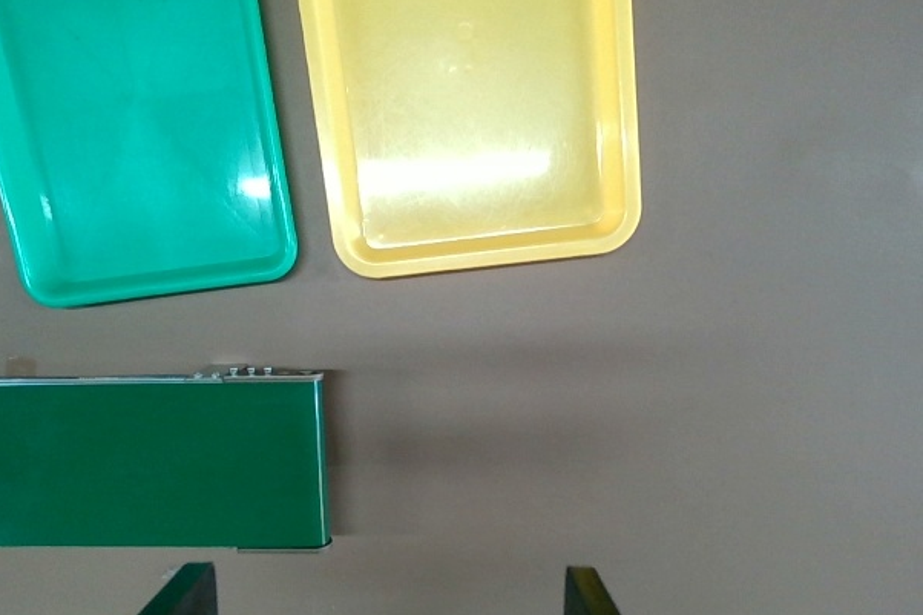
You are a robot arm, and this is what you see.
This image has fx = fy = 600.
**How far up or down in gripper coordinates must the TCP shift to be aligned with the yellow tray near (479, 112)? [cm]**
up: 23.5

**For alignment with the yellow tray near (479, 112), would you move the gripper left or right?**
right

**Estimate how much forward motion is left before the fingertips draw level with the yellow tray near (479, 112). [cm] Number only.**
37.6

